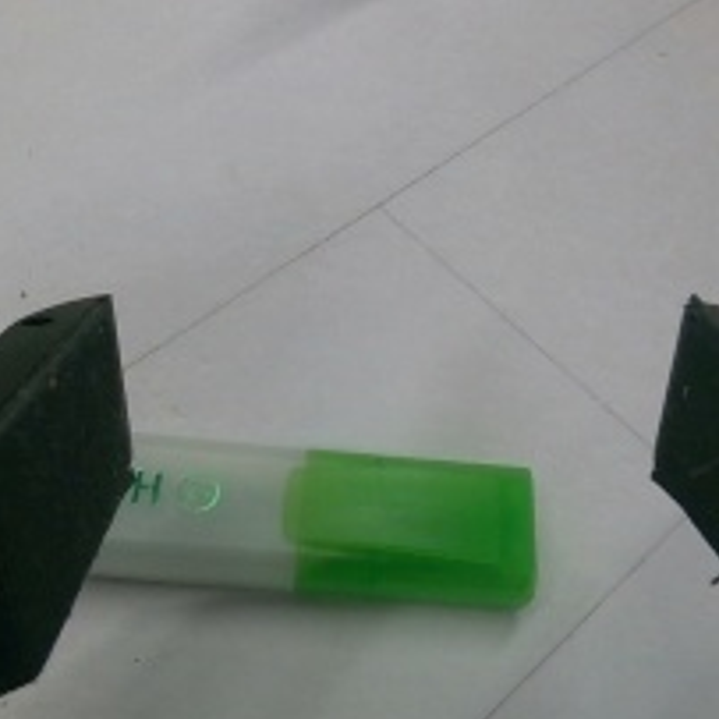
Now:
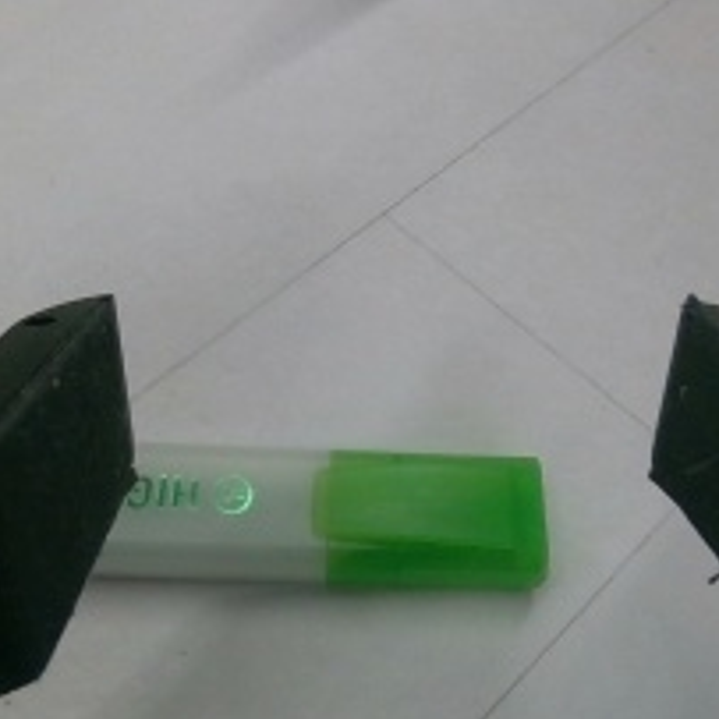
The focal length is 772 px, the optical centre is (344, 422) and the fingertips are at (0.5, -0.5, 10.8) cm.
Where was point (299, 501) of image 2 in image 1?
[270, 501]
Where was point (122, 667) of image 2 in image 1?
[72, 673]
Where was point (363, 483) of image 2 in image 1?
[340, 485]
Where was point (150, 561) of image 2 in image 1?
[109, 560]
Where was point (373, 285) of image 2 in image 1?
[363, 278]
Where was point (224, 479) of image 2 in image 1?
[191, 475]
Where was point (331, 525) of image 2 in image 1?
[303, 530]
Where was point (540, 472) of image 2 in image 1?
[531, 484]
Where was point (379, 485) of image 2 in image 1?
[357, 489]
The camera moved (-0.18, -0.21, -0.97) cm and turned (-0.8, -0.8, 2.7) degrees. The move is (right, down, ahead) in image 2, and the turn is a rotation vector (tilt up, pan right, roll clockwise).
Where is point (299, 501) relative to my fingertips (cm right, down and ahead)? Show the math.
Match in image 1: (270, 501)
Lens distortion: small
With the camera's turn undone = (270, 501) rotated by (0.8, 0.8, -2.7) degrees = (284, 493)
Shift in x = 284 - 299 = -15 px
Pixels from centre = 284 - 344 = -60 px
Depth = (focal length · move right - pixels from centre · move ahead) / shift = (772 · (-0.18) - (-60) · (-0.97)) / (-15) = (-138.96 - 58.2) / (-15) = -197.16 / (-15) = 13.1 cm
Right of the camera = (x - centre x) · depth / focal length = (299 - 344) · 13.1 / 772 = -0.8 cm
Down from the camera = (y - centre y) · depth / focal length = (501 - 422) · 13.1 / 772 = 1.3 cm
From the fingertips = (right, down, depth) - fingertips = (-0.8, 1.3, 13.1) - (0.5, -0.5, 10.8) = (-1.3, 1.8, 2.3) cm
If I closed now, would that point be between the fingertips? no
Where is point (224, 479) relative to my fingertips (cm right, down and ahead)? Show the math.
Match in image 1: (191, 475)
Lens distortion: small
With the camera's turn undone = (191, 475) rotated by (0.8, 0.8, -2.7) degrees = (205, 471)
Shift in x = 205 - 224 = -19 px
Pixels from centre = 205 - 344 = -139 px
Depth = (focal length · move right - pixels from centre · move ahead) / shift = (772 · (-0.18) - (-139) · (-0.97)) / (-19) = (-138.96 - 134.83) / (-19) = -273.79 / (-19) = 14.4 cm
Right of the camera = (x - centre x) · depth / focal length = (224 - 344) · 14.4 / 772 = -2.2 cm
Down from the camera = (y - centre y) · depth / focal length = (479 - 422) · 14.4 / 772 = 1.1 cm
From the fingertips = (right, down, depth) - fingertips = (-2.2, 1.1, 14.4) - (0.5, -0.5, 10.8) = (-2.7, 1.6, 3.6) cm
If I closed now, would that point be between the fingertips? no
